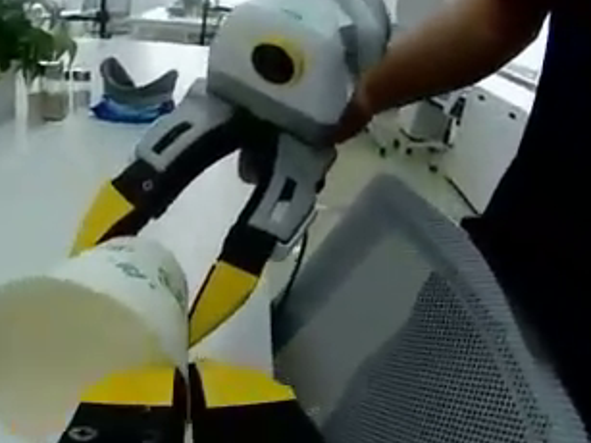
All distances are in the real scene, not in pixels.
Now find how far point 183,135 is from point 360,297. Around 9.1 inches
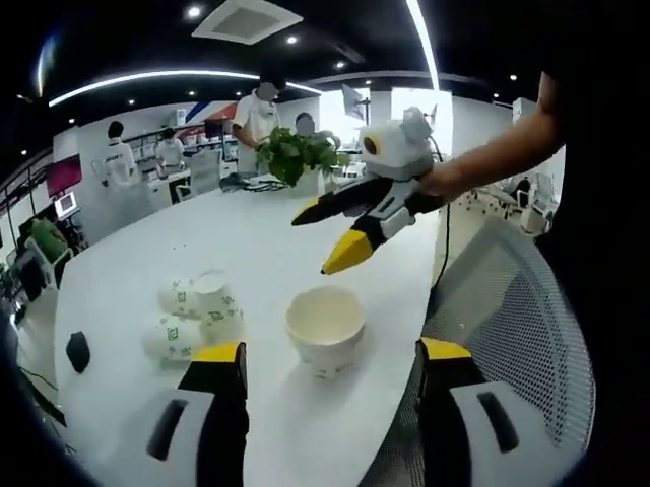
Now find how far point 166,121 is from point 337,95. Around 176.9 inches
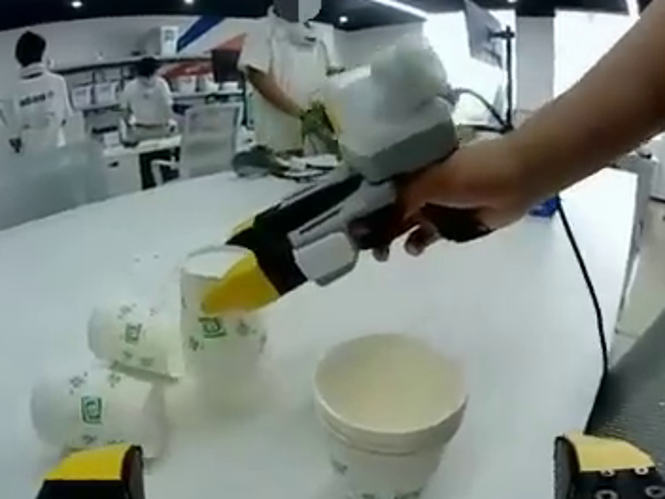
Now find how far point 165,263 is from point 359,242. Around 17.4 inches
